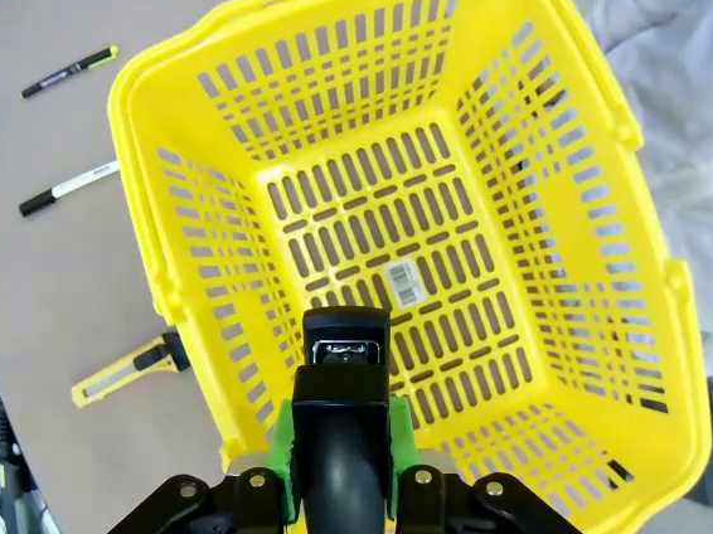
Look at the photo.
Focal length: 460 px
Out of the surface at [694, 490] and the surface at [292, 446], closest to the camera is the surface at [292, 446].
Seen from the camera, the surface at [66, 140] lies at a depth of 39.5cm.
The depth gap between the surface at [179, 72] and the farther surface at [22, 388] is 16.6cm.
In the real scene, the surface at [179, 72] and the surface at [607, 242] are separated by 26.6cm, point to point.
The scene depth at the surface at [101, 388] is 38.0cm.
